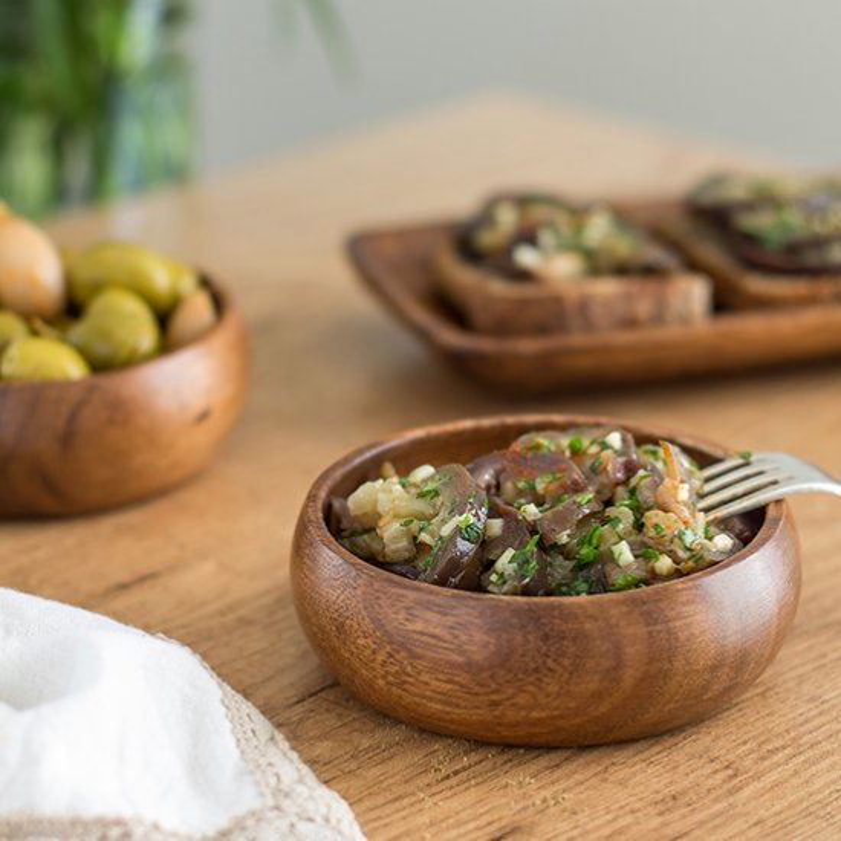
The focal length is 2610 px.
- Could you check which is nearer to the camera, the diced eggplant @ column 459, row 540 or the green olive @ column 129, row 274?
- That's the diced eggplant.
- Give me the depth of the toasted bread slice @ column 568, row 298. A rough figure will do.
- Around 765 mm.
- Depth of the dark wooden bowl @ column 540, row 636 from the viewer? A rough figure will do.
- Its depth is about 541 mm.
